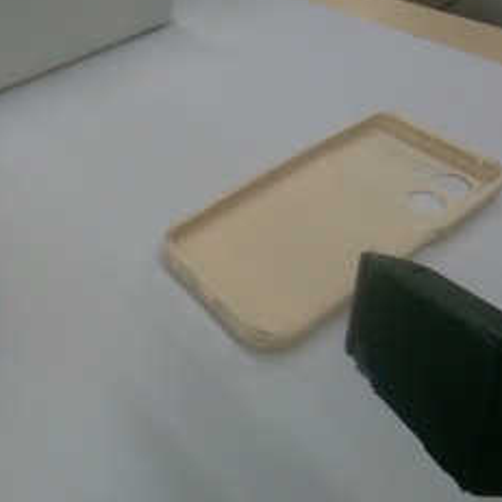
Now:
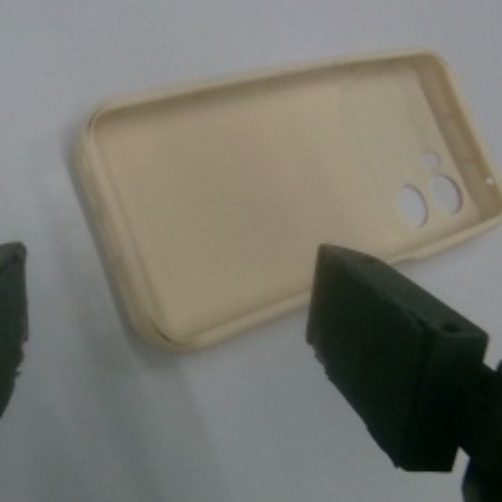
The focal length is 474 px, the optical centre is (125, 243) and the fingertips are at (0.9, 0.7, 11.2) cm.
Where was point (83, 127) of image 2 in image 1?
[165, 243]
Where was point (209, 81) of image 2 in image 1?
[231, 189]
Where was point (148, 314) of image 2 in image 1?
[247, 322]
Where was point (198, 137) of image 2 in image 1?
[241, 223]
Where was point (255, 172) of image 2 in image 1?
[289, 228]
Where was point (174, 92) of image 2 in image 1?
[212, 203]
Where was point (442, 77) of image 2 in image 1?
[398, 122]
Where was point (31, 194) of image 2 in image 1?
[149, 292]
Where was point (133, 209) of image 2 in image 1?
[216, 276]
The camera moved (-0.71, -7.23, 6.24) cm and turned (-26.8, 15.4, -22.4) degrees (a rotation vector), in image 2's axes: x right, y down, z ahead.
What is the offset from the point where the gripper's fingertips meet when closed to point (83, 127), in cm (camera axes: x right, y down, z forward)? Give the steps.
Match in image 1: (165, 243)
Lens distortion: small
Without the rotation = (165, 243) rotated by (26.8, -15.4, 22.4) degrees = (79, -2)
Disparity in y = -2 - 127 = -129 px
Pixels from centre = -2 - 243 = -245 px
Depth = (focal length * move down - pixels from centre * move ahead) / disparity = (474 * (-7.23) - (-245) * 6.24) / (-129) = (-3427.02 - (-1528.8)) / (-129) = -1898.22 / (-129) = 14.7 cm
Right of the camera = (x - centre x) * depth / focal length = (83 - 125) * 14.7 / 474 = -1.3 cm
Down from the camera = (y - centre y) * depth / focal length = (127 - 243) * 14.7 / 474 = -3.6 cm
From the fingertips = (right, down, depth) - fingertips = (-1.3, -3.6, 14.7) - (0.9, 0.7, 11.2) = (-2.2, -4.3, 3.5) cm
Is that point where the fingertips would close? no
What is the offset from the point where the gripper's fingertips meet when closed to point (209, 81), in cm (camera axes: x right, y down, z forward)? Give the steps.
Match in image 1: (231, 189)
Lens distortion: small
Without the rotation = (231, 189) rotated by (26.8, -15.4, 22.4) degrees = (171, -28)
Disparity in y = -28 - 81 = -109 px
Pixels from centre = -28 - 243 = -271 px
Depth = (focal length * move down - pixels from centre * move ahead) / disparity = (474 * (-7.23) - (-271) * 6.24) / (-109) = (-3427.02 - (-1691.04)) / (-109) = -1735.98 / (-109) = 15.9 cm
Right of the camera = (x - centre x) * depth / focal length = (209 - 125) * 15.9 / 474 = 2.8 cm
Down from the camera = (y - centre y) * depth / focal length = (81 - 243) * 15.9 / 474 = -5.4 cm
From the fingertips = (right, down, depth) - fingertips = (2.8, -5.4, 15.9) - (0.9, 0.7, 11.2) = (1.9, -6.1, 4.7) cm
Is that point where the fingertips would close? no
